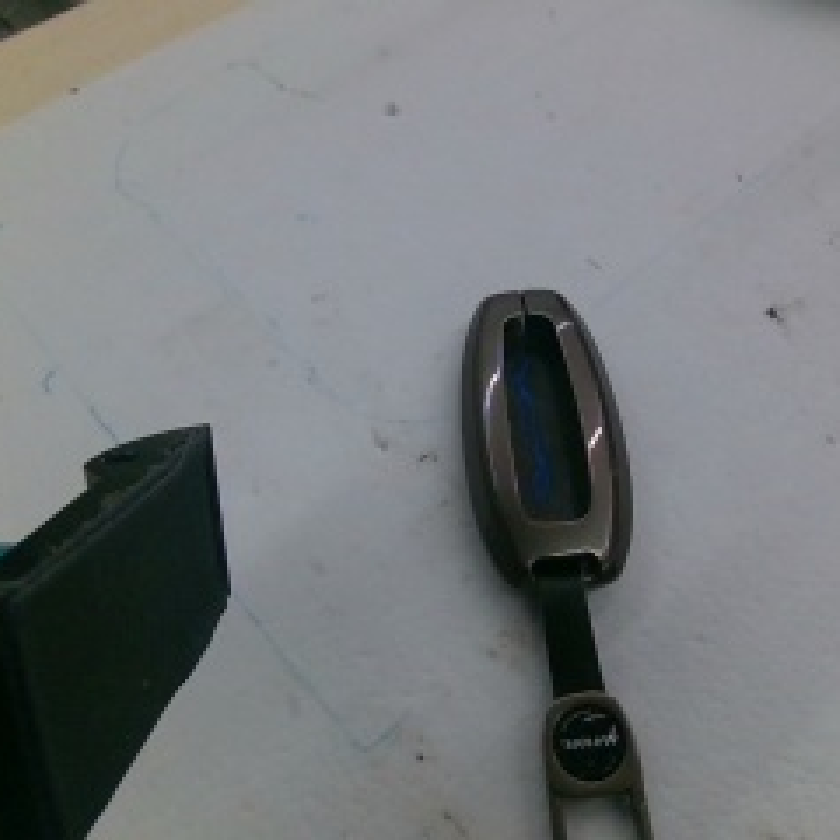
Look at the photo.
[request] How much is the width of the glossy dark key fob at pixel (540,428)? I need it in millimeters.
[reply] 41 millimeters
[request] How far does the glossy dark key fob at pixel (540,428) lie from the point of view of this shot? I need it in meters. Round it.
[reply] 0.20 meters
